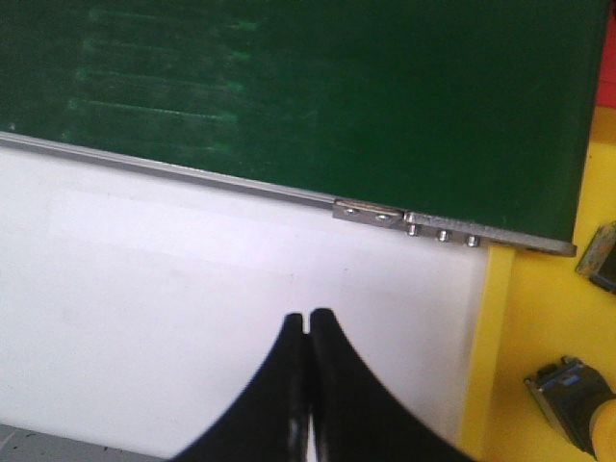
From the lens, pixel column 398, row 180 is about 22.1 cm away.
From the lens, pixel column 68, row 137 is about 22.7 cm away.
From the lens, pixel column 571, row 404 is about 25.0 cm away.
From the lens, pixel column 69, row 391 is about 29.0 cm away.
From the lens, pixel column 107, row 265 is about 29.5 cm away.
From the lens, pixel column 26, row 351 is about 29.2 cm away.
